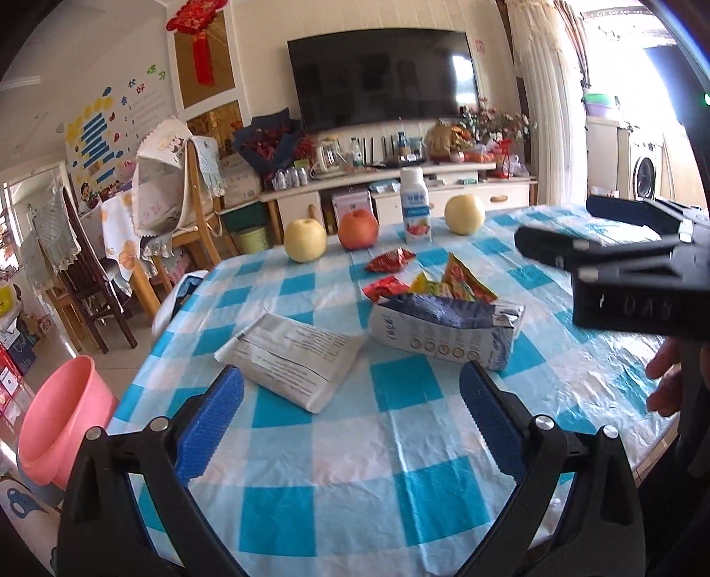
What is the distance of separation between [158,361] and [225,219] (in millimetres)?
1491

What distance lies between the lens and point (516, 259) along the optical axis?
0.373 metres

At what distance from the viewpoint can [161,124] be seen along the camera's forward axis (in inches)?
38.73

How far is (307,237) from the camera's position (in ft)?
1.510

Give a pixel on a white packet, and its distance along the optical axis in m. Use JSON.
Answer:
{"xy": [291, 360], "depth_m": 0.254}

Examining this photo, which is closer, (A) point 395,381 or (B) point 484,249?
(A) point 395,381

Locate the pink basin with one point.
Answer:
(58, 422)

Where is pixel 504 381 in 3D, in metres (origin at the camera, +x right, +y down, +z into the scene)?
(0.134, 0.080, 0.200)

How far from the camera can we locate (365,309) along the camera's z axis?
335 millimetres

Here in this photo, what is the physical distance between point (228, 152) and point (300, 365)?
1817 mm

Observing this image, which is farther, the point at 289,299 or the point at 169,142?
the point at 169,142

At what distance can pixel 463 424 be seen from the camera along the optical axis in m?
0.178

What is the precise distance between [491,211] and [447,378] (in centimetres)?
51.5

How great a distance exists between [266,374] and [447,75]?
78.84 inches

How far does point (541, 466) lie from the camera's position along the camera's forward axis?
0.146 feet

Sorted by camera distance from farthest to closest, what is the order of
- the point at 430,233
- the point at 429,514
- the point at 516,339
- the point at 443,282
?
1. the point at 430,233
2. the point at 443,282
3. the point at 516,339
4. the point at 429,514

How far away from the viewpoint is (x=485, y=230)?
49.0 cm

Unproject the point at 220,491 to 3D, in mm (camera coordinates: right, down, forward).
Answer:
(-102, 157, 150)

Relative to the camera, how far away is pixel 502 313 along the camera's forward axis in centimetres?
20.1
